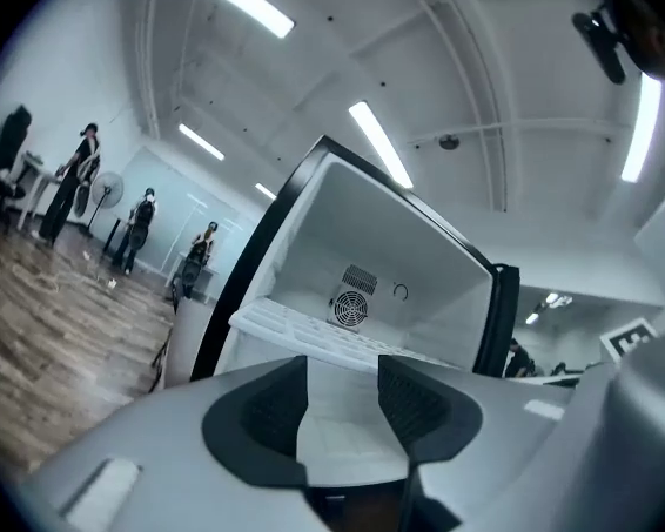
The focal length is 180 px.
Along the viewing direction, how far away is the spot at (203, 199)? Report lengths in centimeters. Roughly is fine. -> 324 centimeters
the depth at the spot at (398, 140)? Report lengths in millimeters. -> 1898 millimeters
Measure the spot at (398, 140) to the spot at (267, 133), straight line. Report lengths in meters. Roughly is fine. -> 2.21 meters
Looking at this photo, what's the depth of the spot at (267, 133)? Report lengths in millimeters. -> 2609 millimeters
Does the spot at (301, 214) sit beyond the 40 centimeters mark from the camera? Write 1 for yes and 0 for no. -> 0
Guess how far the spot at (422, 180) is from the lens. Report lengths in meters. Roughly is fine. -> 2.28 meters
